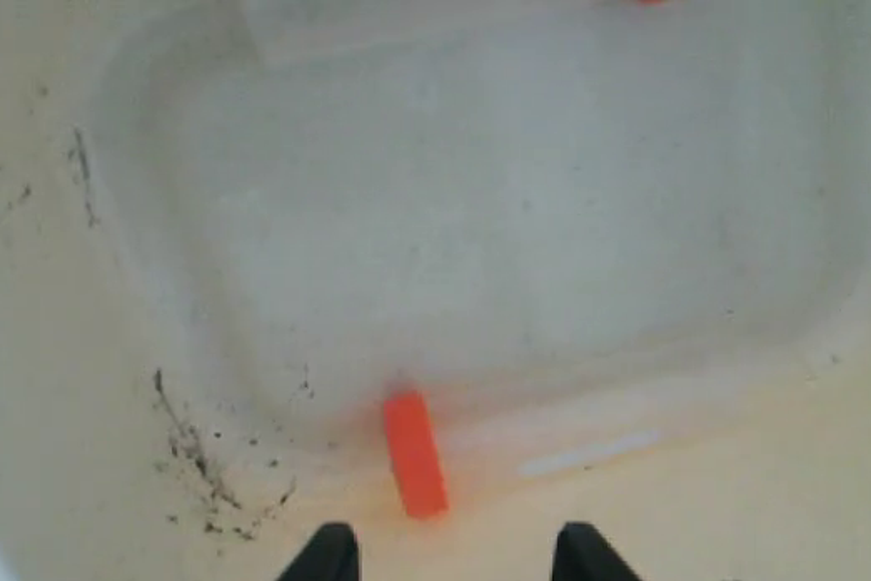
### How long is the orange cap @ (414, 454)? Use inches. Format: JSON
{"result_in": 1.5}

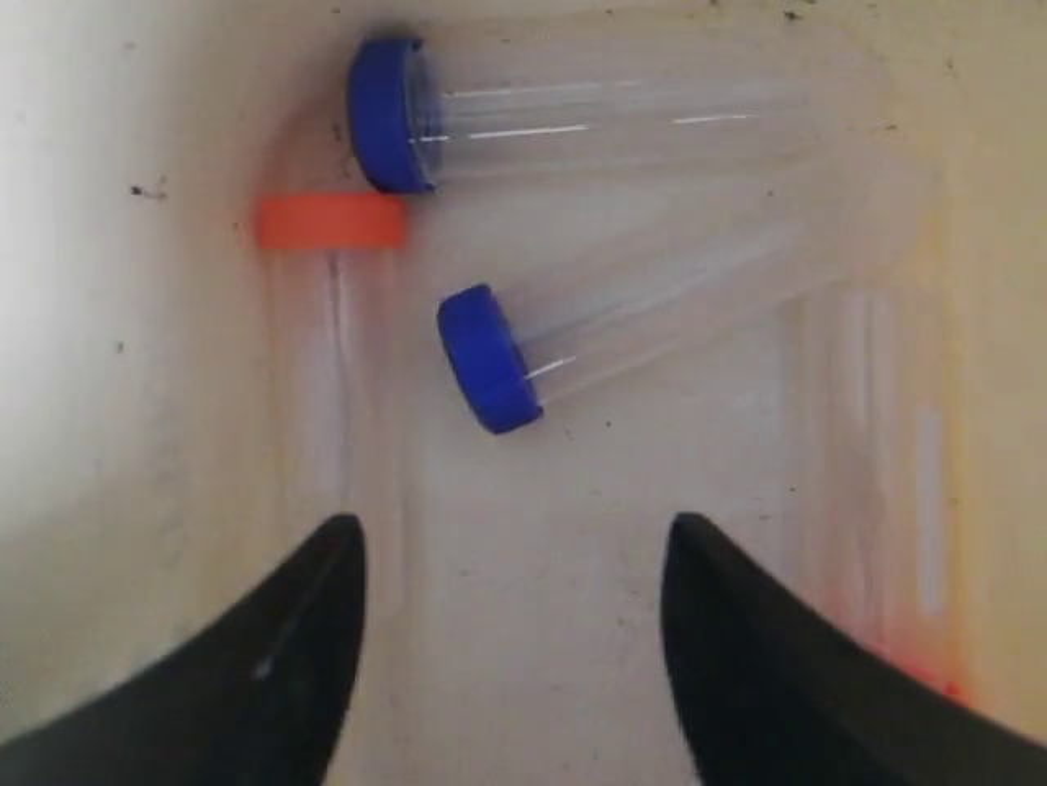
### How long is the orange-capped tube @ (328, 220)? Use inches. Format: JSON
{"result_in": 1.4}

